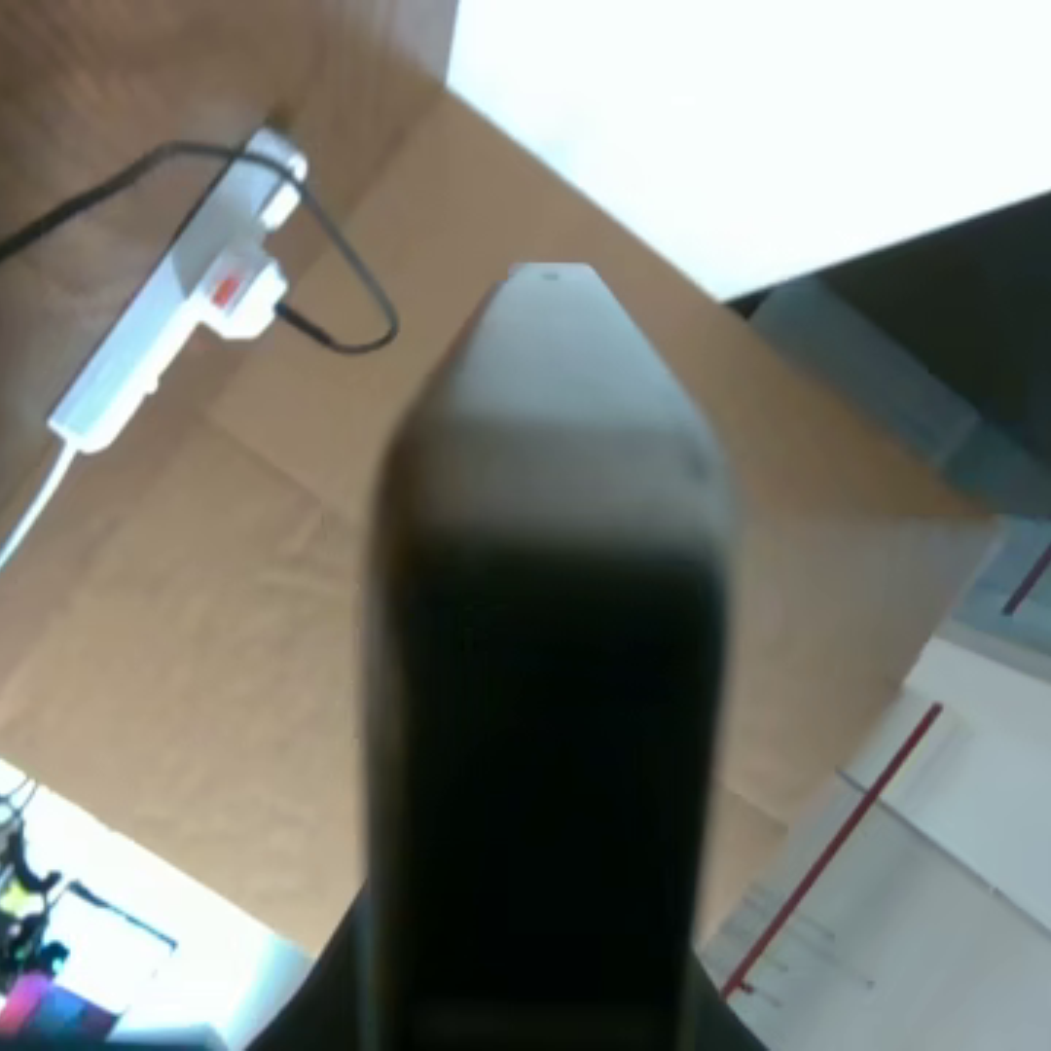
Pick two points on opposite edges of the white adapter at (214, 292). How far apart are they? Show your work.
Physical size: about 18.9 cm
Endpoints: (102, 448), (291, 185)
Apparent size = sqrt((291 - 102)^2 + (448 - 185)^2) = 324 px
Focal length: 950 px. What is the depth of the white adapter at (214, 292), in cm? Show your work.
Distance from the camera = focal length * physical size / apparent size = 950 * 18.9 / 324 = 55.4 cm
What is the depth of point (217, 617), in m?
0.976
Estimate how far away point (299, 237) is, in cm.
80.9
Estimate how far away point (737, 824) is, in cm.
103.8
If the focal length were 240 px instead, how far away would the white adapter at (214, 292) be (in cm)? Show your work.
Distance from the camera = focal length * physical size / apparent size = 240 * 18.9 / 324 = 14.0 cm
